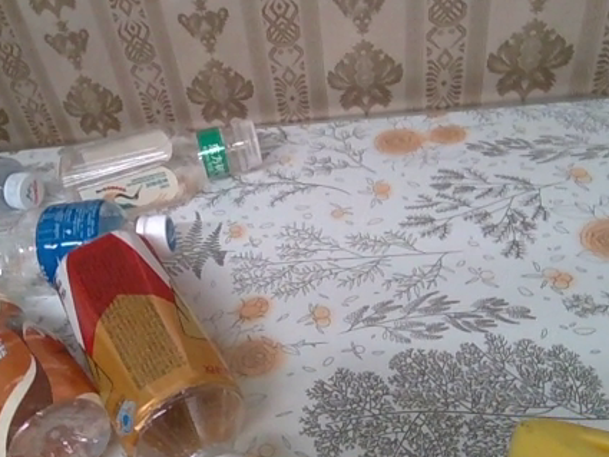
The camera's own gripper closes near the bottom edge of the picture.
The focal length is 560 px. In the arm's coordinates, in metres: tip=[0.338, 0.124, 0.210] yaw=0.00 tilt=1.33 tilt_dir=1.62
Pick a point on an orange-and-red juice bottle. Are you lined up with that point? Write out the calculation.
Orange-and-red juice bottle: pixel (141, 353)
Where the gripper would land, going straight down: below the image
Error right in the image: about -0.069 m
Error up in the image: about 0.132 m
Image right, in the arm's axes = (cos(yaw), sin(yaw)) = (cos(0.00), sin(0.00)) = (1.000, 0.000)
Image up, in the arm's axes = (-sin(yaw), cos(yaw)) = (0.000, 1.000)
Move = error right * image right + error up * image up = -0.069 * (1.000, 0.000) + 0.132 * (0.000, 1.000) = (-0.069, 0.132) m
Target = tip + move = (0.338, 0.124) + (-0.069, 0.132) = (0.269, 0.256) m
Length of the move = sqrt((-0.069)^2 + 0.132^2) = 0.149 m
Lined up (within 0.02 m)? 0.149 >= 0.02, so no
